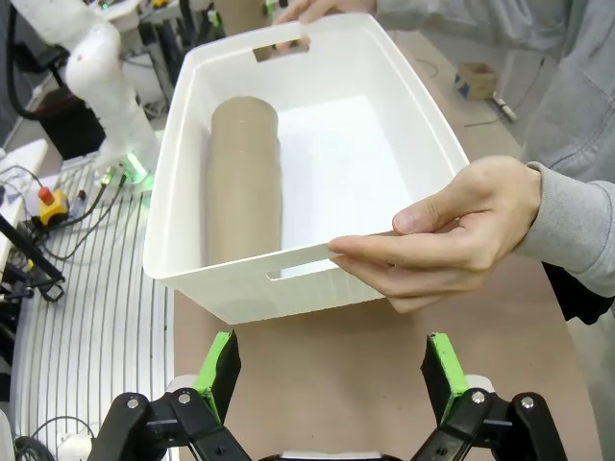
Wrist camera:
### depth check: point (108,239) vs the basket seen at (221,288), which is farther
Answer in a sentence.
Point (108,239) is the more distant one.

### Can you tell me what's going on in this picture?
A person in a grey top is holding a white plastic bin with a brown cylinder inside, in front of a black and green gripper.

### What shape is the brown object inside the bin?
A cylinder

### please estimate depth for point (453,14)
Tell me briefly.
About 40.8 cm.

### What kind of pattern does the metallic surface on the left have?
Parallel lines or grooves

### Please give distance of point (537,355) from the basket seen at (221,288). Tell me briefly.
Approximately 44.1 cm.

